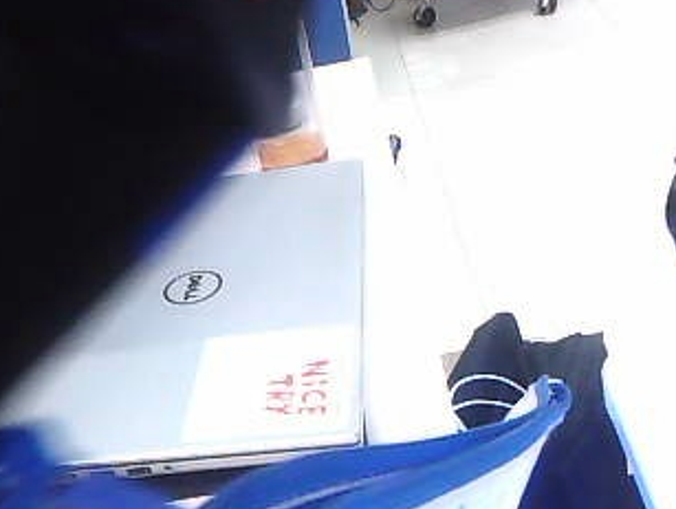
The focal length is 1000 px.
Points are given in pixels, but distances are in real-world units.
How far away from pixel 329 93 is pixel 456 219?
1.678 metres

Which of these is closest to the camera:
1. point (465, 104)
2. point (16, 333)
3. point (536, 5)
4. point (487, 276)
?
point (16, 333)

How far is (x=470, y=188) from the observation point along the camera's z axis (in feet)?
9.031

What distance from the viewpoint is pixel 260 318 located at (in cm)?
62.6

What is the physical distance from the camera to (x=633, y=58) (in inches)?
128.69

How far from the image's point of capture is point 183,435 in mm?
542

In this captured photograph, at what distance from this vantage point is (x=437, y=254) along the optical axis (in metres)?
2.490

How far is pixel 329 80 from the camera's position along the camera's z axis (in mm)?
1008

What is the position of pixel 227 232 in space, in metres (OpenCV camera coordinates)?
(-0.081, -0.016, 0.732)

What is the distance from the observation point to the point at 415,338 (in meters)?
0.622

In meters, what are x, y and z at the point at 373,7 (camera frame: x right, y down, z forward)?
(0.144, -1.020, 4.187)

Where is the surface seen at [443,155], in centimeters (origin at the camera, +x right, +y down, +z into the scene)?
(30.8, -28.9, 294.8)

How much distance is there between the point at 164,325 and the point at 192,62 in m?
0.541

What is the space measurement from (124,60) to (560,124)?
9.734 ft

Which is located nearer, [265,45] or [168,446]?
[265,45]

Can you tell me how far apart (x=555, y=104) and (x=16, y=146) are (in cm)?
308.7

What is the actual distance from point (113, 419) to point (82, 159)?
46.9 cm

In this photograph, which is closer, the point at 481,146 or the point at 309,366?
the point at 309,366

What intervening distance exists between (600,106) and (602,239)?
72.8 centimetres

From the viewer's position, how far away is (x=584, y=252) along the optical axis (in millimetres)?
2387

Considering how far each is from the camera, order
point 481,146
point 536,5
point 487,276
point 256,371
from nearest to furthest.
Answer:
point 256,371, point 487,276, point 481,146, point 536,5

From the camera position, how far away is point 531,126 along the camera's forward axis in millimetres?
2998

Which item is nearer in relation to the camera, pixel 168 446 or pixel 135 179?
pixel 135 179
